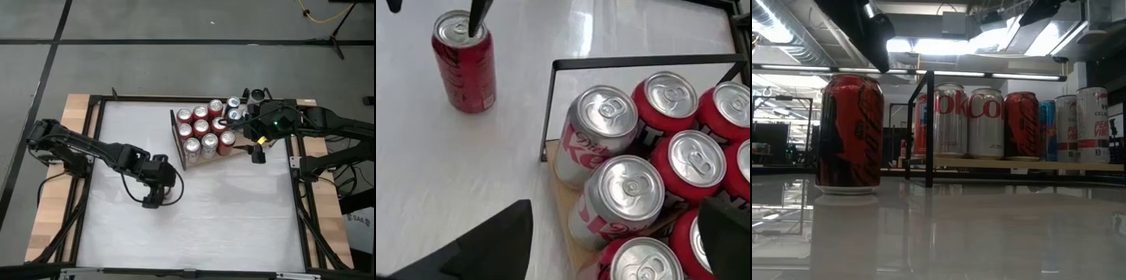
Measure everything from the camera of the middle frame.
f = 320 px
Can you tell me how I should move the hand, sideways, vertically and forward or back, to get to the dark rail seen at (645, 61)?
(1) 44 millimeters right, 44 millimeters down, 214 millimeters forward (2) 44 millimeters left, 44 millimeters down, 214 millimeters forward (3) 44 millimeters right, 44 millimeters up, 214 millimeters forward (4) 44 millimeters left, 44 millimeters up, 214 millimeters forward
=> (3)
